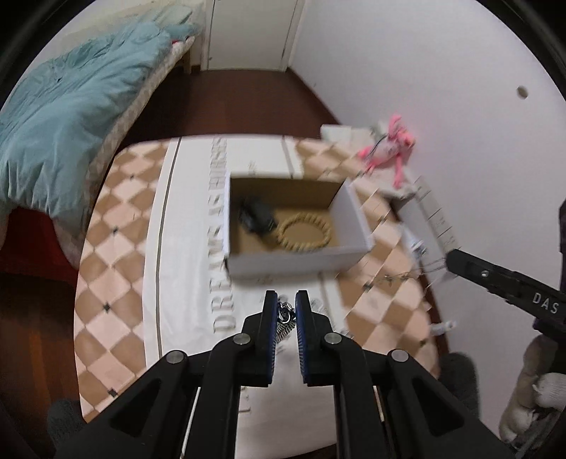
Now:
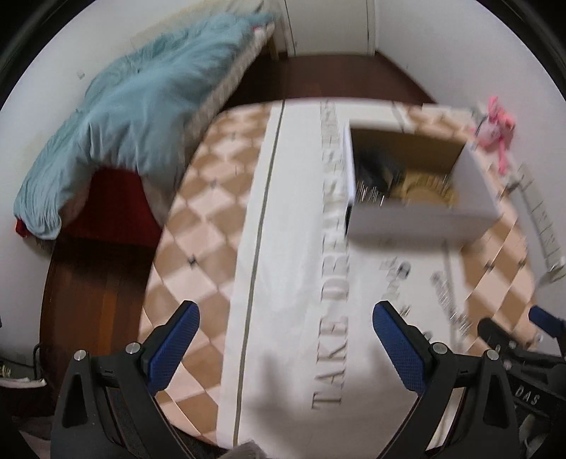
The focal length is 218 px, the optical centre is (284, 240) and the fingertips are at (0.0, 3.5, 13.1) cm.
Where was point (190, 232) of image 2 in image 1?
[100, 278]
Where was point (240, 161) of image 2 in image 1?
[137, 206]
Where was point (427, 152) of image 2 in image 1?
[305, 193]
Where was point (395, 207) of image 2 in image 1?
[267, 253]
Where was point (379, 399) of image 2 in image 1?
[284, 406]
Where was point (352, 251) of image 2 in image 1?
[235, 289]
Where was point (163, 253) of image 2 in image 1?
[80, 299]
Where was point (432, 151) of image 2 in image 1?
[310, 191]
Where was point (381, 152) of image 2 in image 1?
[259, 199]
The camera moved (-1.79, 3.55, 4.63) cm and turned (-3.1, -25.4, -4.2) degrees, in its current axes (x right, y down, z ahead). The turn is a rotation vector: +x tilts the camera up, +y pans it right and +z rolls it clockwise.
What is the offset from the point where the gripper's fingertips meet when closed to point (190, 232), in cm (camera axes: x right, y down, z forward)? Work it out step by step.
In image 1: (100, 278)
Lens distortion: too large to triangulate
Estimated depth ≈ 27.0 cm
Right of the camera ≈ -12.5 cm
Down from the camera ≈ -1.1 cm
Offset = (right, down, depth) - fingertips = (-12.5, -1.1, 27.0) - (0.0, 3.5, 13.1) = (-12.5, -4.6, 13.9) cm
Between the fingers? no
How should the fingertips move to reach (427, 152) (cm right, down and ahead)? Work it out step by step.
In image 1: (305, 193)
Lens distortion: too large to triangulate
Estimated depth ≈ 22.6 cm
Right of the camera ≈ 19.0 cm
Down from the camera ≈ -11.6 cm
Offset = (right, down, depth) - fingertips = (19.0, -11.6, 22.6) - (0.0, 3.5, 13.1) = (19.0, -15.1, 9.5) cm
Between the fingers? no
